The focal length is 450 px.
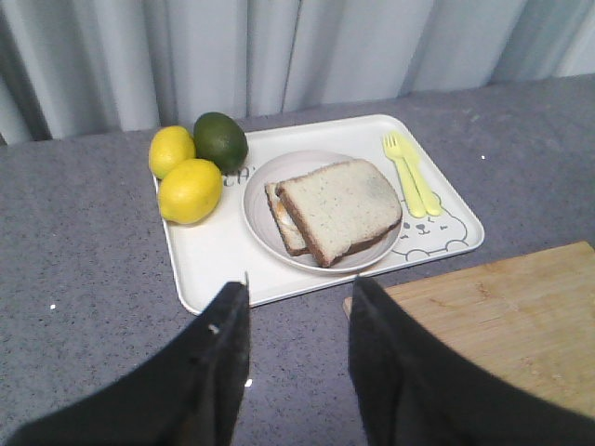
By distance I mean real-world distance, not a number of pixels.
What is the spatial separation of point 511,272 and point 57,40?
595mm

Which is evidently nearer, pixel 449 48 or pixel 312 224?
pixel 312 224

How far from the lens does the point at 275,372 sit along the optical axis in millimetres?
429

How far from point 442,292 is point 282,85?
37.2 cm

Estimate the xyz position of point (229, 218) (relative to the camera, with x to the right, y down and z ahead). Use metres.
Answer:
(-0.083, 0.020, 0.549)

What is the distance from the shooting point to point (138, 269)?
49.2cm

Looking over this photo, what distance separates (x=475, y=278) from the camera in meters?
0.509

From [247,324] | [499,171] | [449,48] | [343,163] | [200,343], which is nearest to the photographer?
[200,343]

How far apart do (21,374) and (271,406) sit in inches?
8.83

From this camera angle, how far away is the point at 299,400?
413mm

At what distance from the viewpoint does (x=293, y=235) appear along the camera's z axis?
1.689 ft

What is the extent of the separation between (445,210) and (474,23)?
1.209 ft

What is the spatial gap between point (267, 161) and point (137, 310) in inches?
10.30

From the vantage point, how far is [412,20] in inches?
27.22

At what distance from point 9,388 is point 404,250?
1.372 feet

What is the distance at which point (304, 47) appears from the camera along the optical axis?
64.1cm

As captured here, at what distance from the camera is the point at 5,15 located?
50.8 cm

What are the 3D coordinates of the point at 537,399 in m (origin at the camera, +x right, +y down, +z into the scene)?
(0.035, 0.028, 0.066)

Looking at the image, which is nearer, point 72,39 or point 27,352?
point 27,352

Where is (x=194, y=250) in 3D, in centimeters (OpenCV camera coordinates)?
(-11.6, 5.4, 51.2)

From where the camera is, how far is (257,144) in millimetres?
644

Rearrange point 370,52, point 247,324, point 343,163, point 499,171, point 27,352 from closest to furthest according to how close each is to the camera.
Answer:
point 247,324
point 27,352
point 343,163
point 499,171
point 370,52
